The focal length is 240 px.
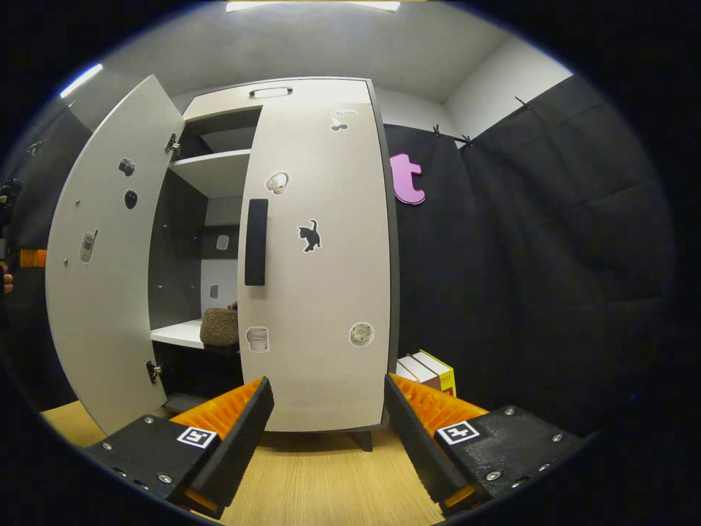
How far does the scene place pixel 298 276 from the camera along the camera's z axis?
1.149ft

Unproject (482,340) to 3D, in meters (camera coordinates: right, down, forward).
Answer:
(0.568, 0.362, 0.819)

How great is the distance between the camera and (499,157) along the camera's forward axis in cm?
76.9

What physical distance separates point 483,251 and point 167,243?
111.4 centimetres

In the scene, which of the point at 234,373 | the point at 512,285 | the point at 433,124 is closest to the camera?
the point at 234,373

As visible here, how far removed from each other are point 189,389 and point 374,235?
62.7 cm

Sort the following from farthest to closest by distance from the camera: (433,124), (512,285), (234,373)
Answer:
(433,124) → (512,285) → (234,373)

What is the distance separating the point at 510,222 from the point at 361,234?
74.7 centimetres

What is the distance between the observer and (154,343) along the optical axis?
0.34 metres

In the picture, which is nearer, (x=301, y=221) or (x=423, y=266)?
(x=301, y=221)

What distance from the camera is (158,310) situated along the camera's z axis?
0.39m

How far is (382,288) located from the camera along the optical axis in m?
0.37

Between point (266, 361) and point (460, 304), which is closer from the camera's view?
point (266, 361)

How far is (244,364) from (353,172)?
1.375 ft

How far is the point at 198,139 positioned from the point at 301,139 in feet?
1.26

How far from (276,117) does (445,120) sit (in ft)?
5.70

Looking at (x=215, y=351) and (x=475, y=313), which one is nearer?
(x=215, y=351)

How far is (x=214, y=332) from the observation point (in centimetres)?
31.9

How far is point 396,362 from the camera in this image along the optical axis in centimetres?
36.7

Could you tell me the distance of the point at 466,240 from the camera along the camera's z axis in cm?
88.6

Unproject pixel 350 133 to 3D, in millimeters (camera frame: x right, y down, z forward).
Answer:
(9, -298, 405)

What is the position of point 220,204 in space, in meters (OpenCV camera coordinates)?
(-0.418, -0.223, 0.649)

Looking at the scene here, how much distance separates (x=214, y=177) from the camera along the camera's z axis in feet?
1.66
